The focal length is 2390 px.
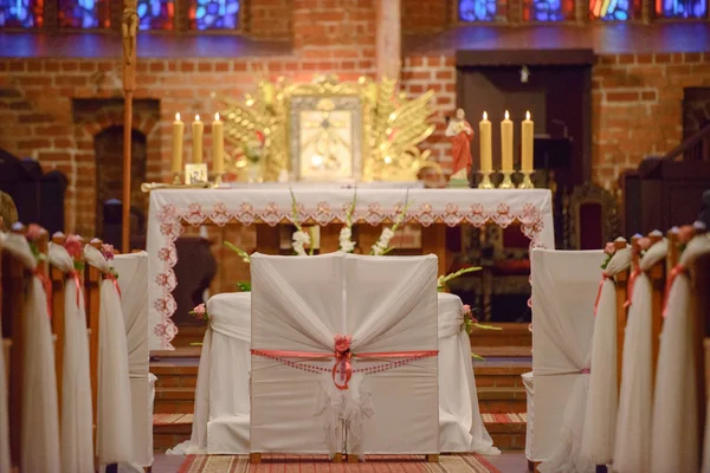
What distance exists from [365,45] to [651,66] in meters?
2.41

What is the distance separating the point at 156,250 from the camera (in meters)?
13.7

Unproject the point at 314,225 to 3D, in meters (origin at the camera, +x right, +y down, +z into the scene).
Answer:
(-0.25, -0.07, 14.87)

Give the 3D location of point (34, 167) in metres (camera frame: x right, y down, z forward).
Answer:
(-2.47, -0.53, 18.48)

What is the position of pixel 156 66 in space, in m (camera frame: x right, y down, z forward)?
(-1.66, -1.42, 19.99)

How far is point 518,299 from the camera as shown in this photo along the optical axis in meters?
18.0

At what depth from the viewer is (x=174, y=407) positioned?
43.0 ft

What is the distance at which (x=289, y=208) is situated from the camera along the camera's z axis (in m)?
14.0

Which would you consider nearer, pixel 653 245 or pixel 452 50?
pixel 653 245

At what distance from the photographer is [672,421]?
776 centimetres

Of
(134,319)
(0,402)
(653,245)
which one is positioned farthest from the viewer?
(134,319)

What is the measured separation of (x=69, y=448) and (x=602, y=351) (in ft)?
7.41

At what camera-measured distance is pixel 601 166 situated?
19.8 meters

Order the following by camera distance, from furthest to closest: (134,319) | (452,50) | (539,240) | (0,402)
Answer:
(452,50)
(539,240)
(134,319)
(0,402)

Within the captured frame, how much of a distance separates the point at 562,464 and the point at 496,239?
8.20 meters

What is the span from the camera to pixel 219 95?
65.0 ft

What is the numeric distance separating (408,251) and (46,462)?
31.1 feet

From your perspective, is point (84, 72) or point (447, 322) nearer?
point (447, 322)

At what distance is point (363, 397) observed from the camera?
10.8 meters

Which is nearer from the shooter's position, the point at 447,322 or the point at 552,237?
the point at 447,322

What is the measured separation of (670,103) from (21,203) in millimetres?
5436

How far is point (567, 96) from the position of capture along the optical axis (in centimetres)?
1994

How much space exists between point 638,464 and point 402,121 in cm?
842
